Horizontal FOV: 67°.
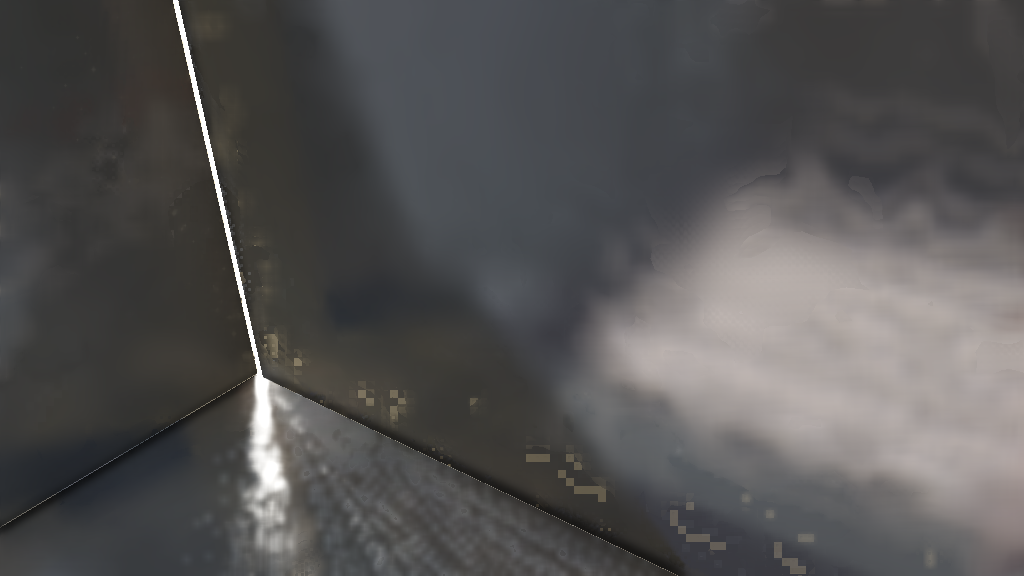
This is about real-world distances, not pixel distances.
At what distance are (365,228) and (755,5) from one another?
0.691 feet

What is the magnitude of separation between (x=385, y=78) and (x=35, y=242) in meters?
0.18

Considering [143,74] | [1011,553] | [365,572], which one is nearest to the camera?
[1011,553]

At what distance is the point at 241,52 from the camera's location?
37.2 centimetres

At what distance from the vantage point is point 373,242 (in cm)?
37.3

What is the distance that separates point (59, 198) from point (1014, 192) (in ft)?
1.24

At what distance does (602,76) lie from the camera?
0.27 m

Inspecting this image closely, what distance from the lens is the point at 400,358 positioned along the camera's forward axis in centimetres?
39.8

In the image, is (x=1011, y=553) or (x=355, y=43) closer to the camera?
(x=1011, y=553)

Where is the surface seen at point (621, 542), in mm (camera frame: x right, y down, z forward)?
(51, 118, 357)

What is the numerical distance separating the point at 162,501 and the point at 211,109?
0.20 meters

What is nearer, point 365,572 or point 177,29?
point 365,572

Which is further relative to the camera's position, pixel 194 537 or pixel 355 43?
pixel 194 537

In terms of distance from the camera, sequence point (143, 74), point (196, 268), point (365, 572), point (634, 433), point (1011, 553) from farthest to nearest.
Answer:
1. point (196, 268)
2. point (143, 74)
3. point (365, 572)
4. point (634, 433)
5. point (1011, 553)

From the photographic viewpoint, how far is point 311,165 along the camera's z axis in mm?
376

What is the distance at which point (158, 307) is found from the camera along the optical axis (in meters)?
0.42

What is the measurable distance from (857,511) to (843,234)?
106 millimetres

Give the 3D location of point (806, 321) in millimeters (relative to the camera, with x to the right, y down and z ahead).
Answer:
(98, 11, 258)

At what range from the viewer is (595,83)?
10.53 inches

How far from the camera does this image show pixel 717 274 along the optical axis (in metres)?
0.27

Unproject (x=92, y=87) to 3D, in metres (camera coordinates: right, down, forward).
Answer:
(-0.195, -0.093, 0.359)

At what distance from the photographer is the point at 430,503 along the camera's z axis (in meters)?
0.38

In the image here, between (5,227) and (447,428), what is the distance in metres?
0.22
